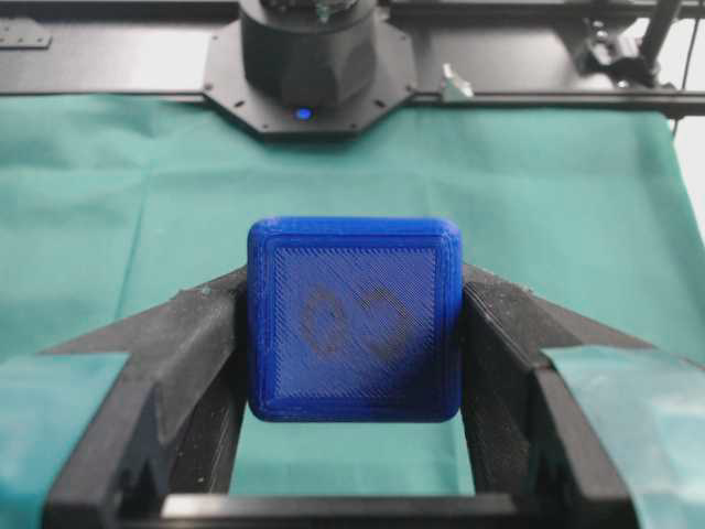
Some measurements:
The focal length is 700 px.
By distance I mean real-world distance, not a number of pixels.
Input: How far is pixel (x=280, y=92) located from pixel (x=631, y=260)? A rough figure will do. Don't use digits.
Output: Thirty-three centimetres
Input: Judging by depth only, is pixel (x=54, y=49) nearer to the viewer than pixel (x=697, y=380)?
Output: No
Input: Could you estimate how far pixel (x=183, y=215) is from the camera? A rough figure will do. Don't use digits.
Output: Fifty-seven centimetres
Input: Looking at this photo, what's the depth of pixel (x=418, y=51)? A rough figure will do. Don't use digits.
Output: Seventy-one centimetres
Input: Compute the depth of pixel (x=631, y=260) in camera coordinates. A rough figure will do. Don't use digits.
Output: Fifty-five centimetres
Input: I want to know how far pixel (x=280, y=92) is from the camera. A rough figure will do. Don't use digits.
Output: Sixty-two centimetres
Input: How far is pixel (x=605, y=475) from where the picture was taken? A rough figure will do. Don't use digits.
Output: Eight centimetres
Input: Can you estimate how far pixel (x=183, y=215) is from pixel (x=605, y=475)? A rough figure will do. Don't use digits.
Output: Fifty-one centimetres
